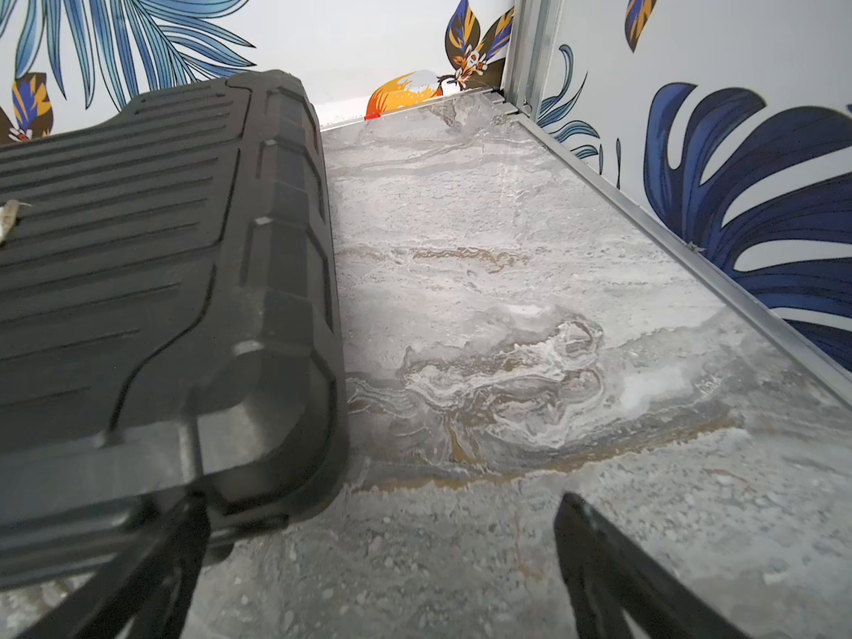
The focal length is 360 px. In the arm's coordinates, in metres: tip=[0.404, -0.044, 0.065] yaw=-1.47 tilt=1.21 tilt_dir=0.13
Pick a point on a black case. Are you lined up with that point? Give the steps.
Black case: pixel (116, 365)
Going straight down, the gripper lands at: (398, 560)
Offset right in the image ~ -0.080 m
Offset up in the image ~ 0.035 m
Image right, in the arm's axes = (cos(yaw), sin(yaw)) = (cos(-1.47), sin(-1.47)) = (0.101, -0.995)
Image up, in the arm's axes = (-sin(yaw), cos(yaw)) = (0.995, 0.101)
Move = offset right * image right + offset up * image up = -0.080 * (0.101, -0.995) + 0.035 * (0.995, 0.101) = (0.027, 0.083) m
Goal = tip + move = (0.404, -0.044) + (0.027, 0.083) = (0.431, 0.039) m
Length of the move = sqrt(0.027**2 + 0.083**2) = 0.087 m
Lined up (within 0.02 m)? 0.087 >= 0.02, so no
